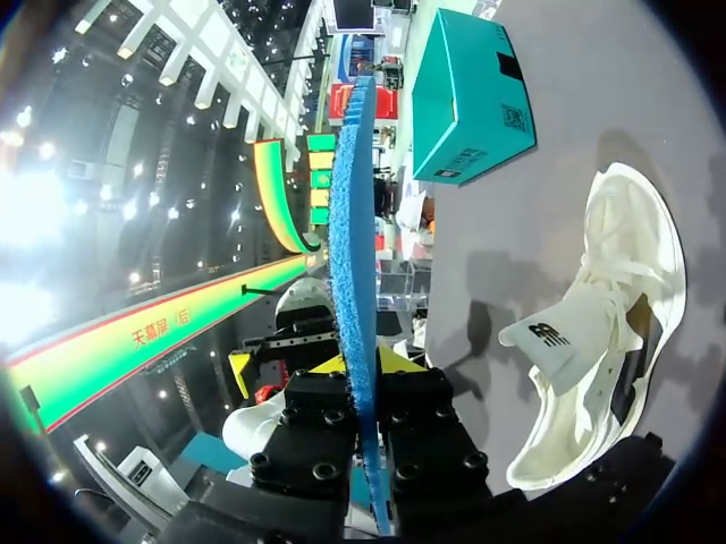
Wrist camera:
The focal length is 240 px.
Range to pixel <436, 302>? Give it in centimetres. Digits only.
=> 84.7
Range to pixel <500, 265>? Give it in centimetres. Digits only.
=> 40.9
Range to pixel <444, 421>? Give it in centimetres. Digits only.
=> 6.0
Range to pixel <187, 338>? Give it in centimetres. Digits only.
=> 443.4
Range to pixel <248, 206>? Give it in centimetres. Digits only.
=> 693.7
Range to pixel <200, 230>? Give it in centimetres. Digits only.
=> 507.2
